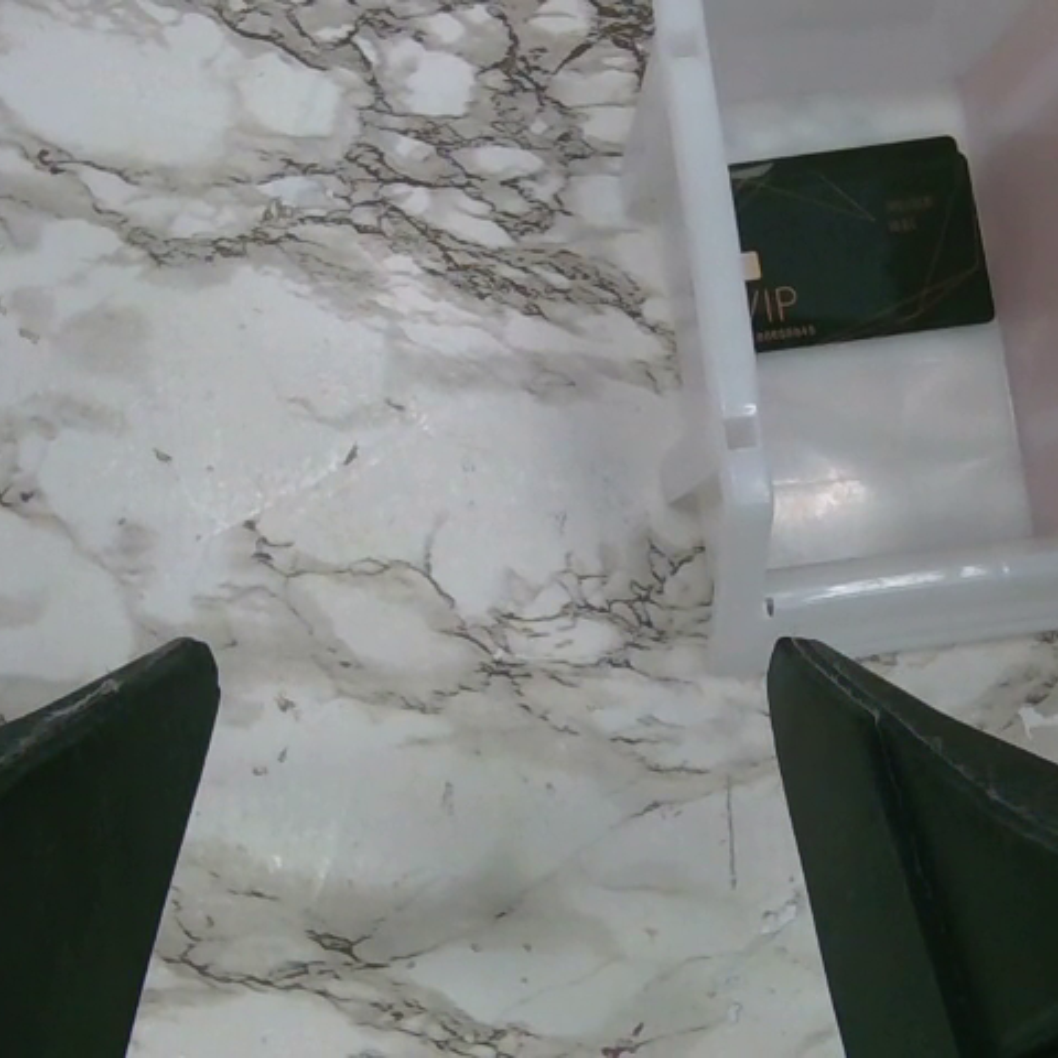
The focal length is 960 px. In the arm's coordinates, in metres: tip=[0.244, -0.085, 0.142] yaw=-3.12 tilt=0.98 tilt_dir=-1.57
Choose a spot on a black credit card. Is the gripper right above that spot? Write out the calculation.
Black credit card: at (860, 243)
Going straight down, the gripper lands at: (499, 652)
Offset right in the image ≈ 0.109 m
Offset up in the image ≈ 0.123 m
Image right, in the arm's axes = (cos(yaw), sin(yaw)) = (cos(-3.12), sin(-3.12)) = (-1.000, -0.022)
Image up, in the arm's axes = (-sin(yaw), cos(yaw)) = (0.022, -1.000)
Move = offset right × image right + offset up × image up = 0.109 × (-1.000, -0.022) + 0.123 × (0.022, -1.000) = (-0.106, -0.125) m
Target = tip + move = (0.244, -0.085) + (-0.106, -0.125) = (0.138, -0.210) m
Distance to move = √((-0.106)² + (-0.125)²) = 0.164 m
Lined up (within 0.02 m)? 0.164 ≥ 0.02, so no
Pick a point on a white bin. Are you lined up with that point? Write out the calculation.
White bin: at (724, 441)
Going straight down, the gripper lands at: (499, 652)
Offset right in the image ≈ 0.048 m
Offset up in the image ≈ 0.046 m
Image right, in the arm's axes = (cos(yaw), sin(yaw)) = (cos(-3.12), sin(-3.12)) = (-1.000, -0.022)
Image up, in the arm's axes = (-sin(yaw), cos(yaw)) = (0.022, -1.000)
Move = offset right × image right + offset up × image up = 0.048 × (-1.000, -0.022) + 0.046 × (0.022, -1.000) = (-0.047, -0.047) m
Target = tip + move = (0.244, -0.085) + (-0.047, -0.047) = (0.197, -0.132) m
Distance to move = √((-0.047)² + (-0.047)²) = 0.066 m
Lined up (within 0.02 m)? 0.066 ≥ 0.02, so no
